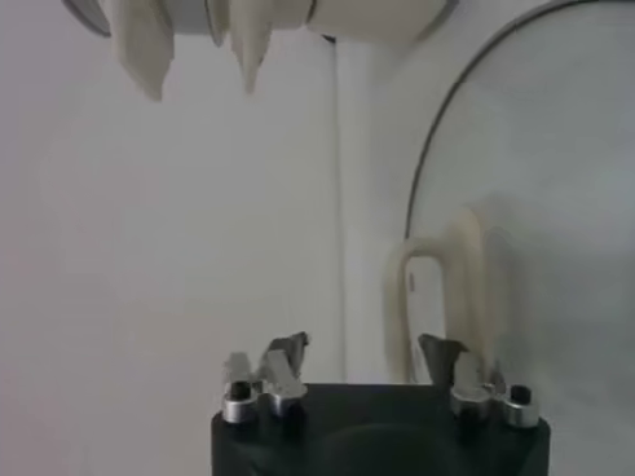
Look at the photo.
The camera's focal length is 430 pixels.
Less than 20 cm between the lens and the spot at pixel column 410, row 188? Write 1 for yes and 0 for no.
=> 0
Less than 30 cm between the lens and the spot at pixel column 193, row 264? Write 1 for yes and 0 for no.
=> 0
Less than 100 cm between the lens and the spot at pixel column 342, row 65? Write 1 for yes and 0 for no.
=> 1
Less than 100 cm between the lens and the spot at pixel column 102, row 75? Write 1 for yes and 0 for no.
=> 1
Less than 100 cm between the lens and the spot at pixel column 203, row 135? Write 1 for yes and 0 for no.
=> 1
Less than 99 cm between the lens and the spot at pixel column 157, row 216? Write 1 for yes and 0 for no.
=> 1
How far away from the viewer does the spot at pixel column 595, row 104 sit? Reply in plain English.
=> Estimated at 16.2 cm.
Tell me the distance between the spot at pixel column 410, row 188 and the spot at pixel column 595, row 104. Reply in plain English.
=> Somewhere around 18.7 cm.
